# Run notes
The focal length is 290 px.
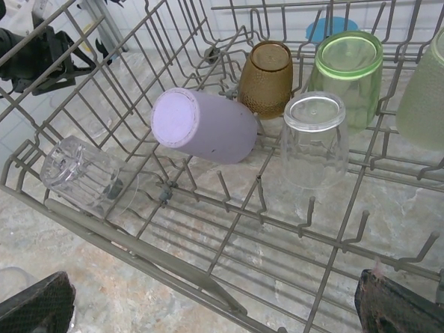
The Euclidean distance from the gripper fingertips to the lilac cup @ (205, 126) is 8.5 inches.
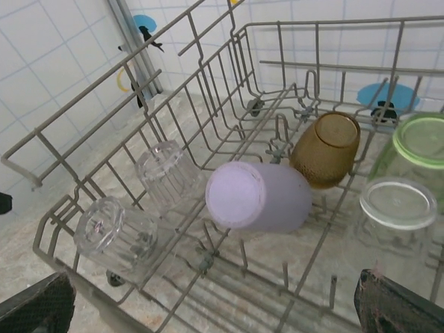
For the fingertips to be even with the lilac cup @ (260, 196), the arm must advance 5.7 inches.
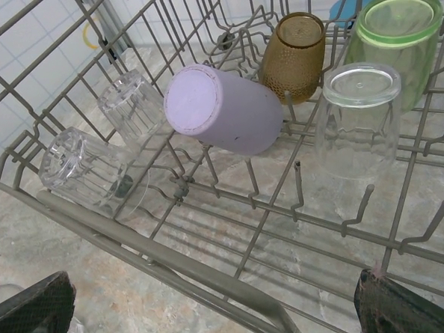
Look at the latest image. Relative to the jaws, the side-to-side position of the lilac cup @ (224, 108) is 0.4 inches right.
